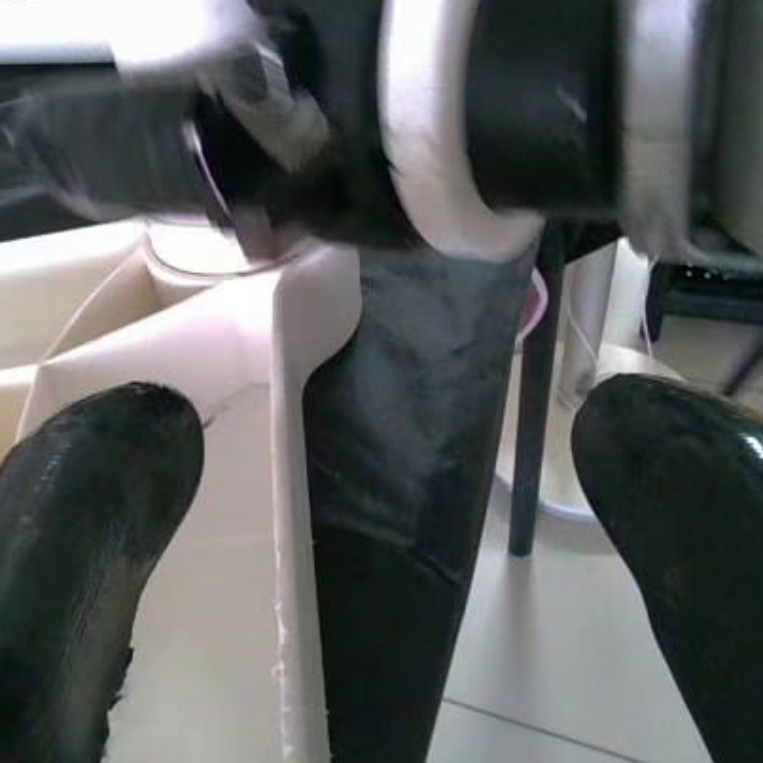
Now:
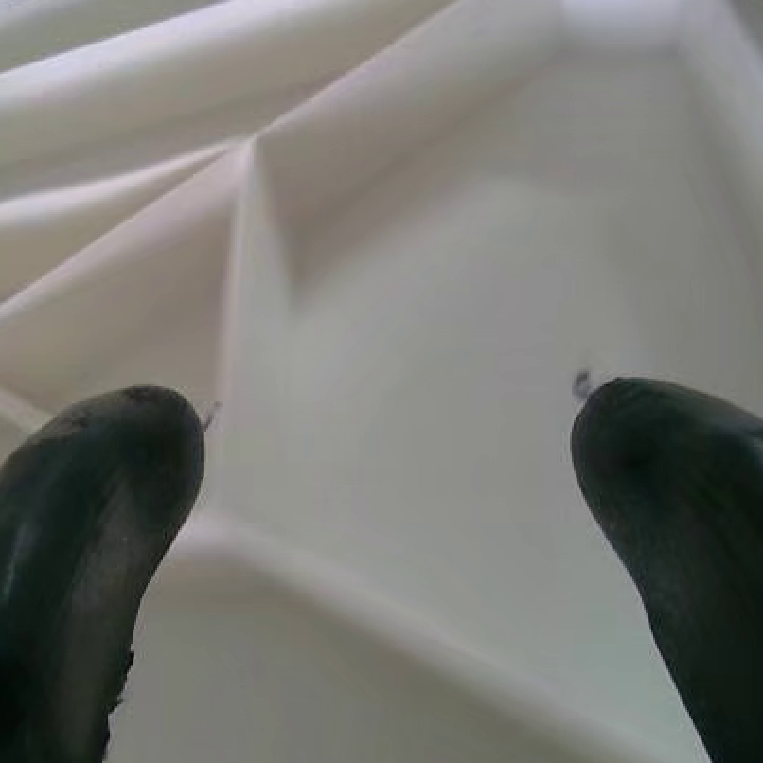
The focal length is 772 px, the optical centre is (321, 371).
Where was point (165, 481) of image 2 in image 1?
on the gripper
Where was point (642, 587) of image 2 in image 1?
on the gripper
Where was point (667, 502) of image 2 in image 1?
on the gripper
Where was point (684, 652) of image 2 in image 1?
on the gripper
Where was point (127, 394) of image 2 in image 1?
on the gripper
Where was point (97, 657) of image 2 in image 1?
on the gripper
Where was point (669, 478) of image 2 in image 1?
on the gripper
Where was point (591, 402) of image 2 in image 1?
on the gripper
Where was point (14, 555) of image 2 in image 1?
on the gripper
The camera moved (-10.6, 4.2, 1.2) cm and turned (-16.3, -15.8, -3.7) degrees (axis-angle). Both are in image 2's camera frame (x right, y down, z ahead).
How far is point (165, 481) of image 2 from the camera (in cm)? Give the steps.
In image 1: it moves with the camera, so can't triangulate
Estimated depth: about 8.8 cm
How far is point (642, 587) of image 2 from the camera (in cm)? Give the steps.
In image 1: it moves with the camera, so can't triangulate
Estimated depth: about 8.5 cm
